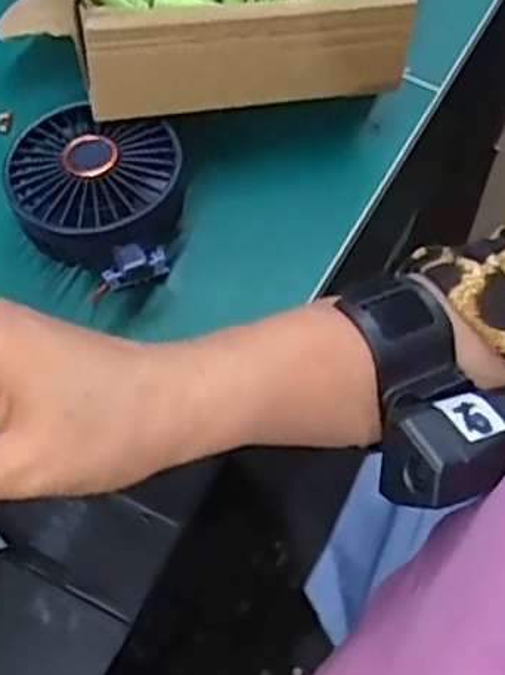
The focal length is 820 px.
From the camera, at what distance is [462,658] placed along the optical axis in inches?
9.70

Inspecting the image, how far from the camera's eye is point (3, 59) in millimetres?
474

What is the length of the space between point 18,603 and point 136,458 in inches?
3.77

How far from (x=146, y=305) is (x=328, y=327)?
145 millimetres

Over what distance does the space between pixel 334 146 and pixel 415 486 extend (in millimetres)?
254

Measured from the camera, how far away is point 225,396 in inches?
11.23

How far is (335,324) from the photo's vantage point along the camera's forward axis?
31.0 cm

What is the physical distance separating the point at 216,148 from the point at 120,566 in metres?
0.222

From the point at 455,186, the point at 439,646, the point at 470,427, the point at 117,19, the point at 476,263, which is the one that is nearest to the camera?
the point at 439,646

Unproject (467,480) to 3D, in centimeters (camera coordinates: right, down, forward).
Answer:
(7.2, 4.8, 27.8)

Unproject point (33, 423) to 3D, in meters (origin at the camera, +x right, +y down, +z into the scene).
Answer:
(-0.070, 0.027, 0.261)

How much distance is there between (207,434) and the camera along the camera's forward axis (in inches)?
11.34

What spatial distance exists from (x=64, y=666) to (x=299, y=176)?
29.7cm

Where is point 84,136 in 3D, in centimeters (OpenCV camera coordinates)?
(-8.2, -9.9, 40.0)

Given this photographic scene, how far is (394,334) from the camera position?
0.310 meters

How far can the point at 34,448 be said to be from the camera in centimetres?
26.1

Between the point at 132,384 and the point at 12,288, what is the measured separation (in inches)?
7.12

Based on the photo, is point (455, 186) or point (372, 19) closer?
point (372, 19)

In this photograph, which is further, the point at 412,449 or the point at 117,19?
the point at 117,19

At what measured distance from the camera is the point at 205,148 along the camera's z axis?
43.8cm

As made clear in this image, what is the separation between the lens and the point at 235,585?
3.416ft

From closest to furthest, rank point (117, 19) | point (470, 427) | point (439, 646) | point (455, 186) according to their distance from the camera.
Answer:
point (439, 646)
point (470, 427)
point (117, 19)
point (455, 186)

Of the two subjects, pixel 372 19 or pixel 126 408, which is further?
pixel 372 19
